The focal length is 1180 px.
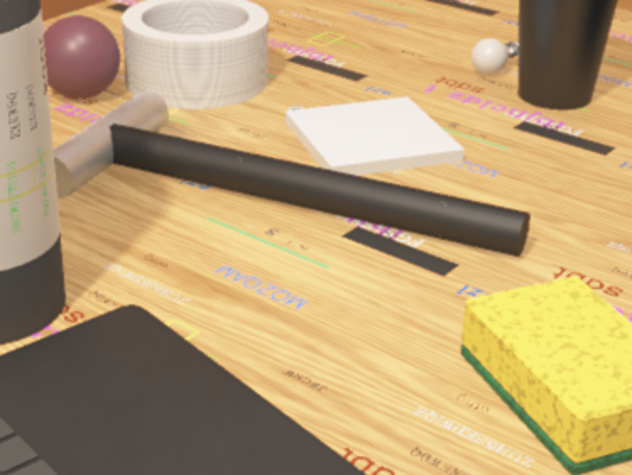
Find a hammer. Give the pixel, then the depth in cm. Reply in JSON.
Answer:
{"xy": [279, 180], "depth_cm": 66.6}

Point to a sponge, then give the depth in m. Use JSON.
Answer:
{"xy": [580, 374], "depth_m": 0.490}

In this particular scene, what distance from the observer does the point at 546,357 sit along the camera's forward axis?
0.500 m

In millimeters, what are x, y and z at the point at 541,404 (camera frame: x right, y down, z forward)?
(93, 69, 492)

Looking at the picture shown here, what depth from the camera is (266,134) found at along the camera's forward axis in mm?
767

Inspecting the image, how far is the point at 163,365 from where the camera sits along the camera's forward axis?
1.701 feet

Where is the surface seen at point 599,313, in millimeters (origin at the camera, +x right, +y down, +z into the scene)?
(126, 34, 532)

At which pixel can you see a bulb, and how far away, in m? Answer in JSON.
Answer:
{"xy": [492, 54], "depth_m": 0.852}

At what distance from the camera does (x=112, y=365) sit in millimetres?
517

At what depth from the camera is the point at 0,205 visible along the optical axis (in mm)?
516

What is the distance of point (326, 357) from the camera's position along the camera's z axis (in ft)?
1.801

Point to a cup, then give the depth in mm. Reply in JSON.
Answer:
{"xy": [566, 12], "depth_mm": 774}

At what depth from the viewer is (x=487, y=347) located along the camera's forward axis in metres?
0.527

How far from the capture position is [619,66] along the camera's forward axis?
891 mm
